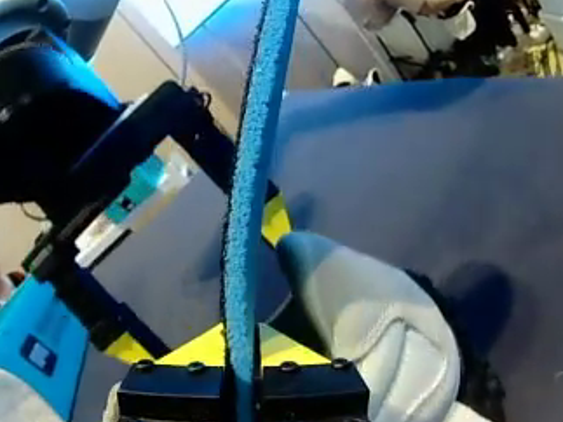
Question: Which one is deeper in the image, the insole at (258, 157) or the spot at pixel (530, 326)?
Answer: The spot at pixel (530, 326), I'd say.

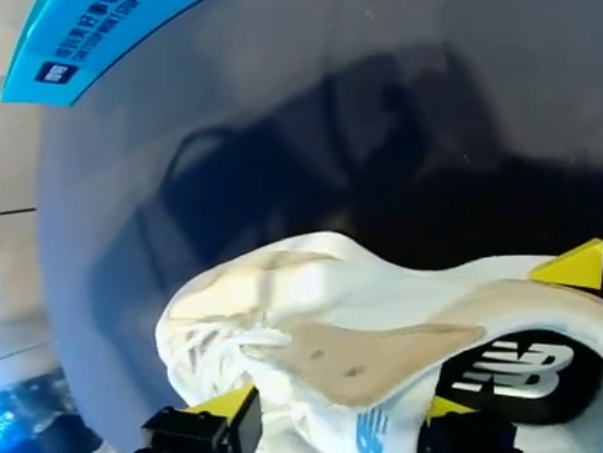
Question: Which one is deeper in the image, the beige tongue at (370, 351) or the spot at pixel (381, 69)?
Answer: The spot at pixel (381, 69), I'd say.

